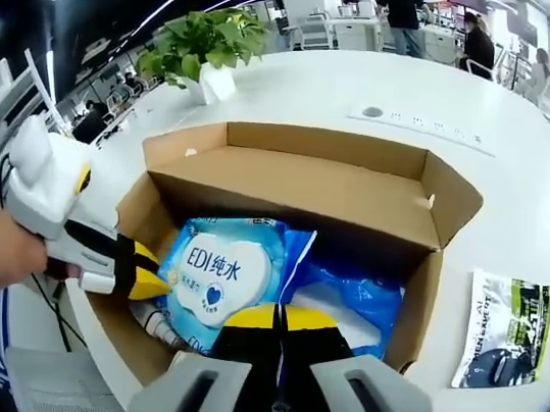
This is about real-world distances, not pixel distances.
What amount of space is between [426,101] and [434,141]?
0.540 ft

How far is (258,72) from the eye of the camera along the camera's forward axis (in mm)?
679

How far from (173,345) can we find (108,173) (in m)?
0.599

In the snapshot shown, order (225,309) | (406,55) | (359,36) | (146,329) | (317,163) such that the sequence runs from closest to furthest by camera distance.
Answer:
(225,309) < (146,329) < (317,163) < (406,55) < (359,36)

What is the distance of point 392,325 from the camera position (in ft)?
0.366

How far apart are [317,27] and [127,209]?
10.660 ft

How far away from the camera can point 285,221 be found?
0.499ft

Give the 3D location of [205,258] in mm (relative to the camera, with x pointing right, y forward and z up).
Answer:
(-59, 172, -44)

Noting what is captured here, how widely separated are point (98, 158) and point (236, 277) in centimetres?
96.5

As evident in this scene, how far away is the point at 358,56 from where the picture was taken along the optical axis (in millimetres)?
620

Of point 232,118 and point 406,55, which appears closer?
point 232,118

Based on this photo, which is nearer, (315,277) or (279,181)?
(315,277)

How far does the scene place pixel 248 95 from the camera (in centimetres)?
53.3

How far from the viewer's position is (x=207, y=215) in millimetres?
215

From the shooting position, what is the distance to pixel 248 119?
0.431m

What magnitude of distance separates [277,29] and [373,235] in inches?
219.88

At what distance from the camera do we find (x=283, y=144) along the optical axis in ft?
0.956

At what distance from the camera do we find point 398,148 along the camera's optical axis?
8.32 inches

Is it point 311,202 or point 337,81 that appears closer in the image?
point 311,202

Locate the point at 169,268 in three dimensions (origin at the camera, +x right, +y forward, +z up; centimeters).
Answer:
(-10.7, 19.4, -6.3)

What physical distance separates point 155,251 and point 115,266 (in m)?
0.110

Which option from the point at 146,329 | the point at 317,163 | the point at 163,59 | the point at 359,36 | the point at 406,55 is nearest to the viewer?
the point at 146,329

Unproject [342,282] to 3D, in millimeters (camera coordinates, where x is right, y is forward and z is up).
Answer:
(48, 140, -55)
